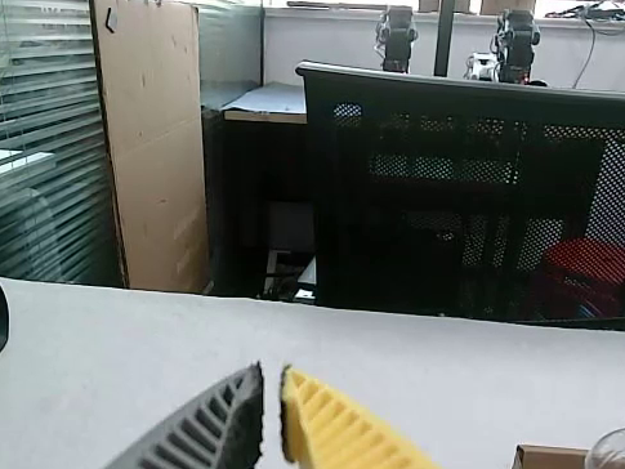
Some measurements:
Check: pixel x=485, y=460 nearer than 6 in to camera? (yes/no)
No

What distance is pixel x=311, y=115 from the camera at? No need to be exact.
Roughly 69 cm

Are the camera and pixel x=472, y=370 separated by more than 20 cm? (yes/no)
Yes

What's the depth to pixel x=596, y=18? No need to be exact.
Roughly 184 cm

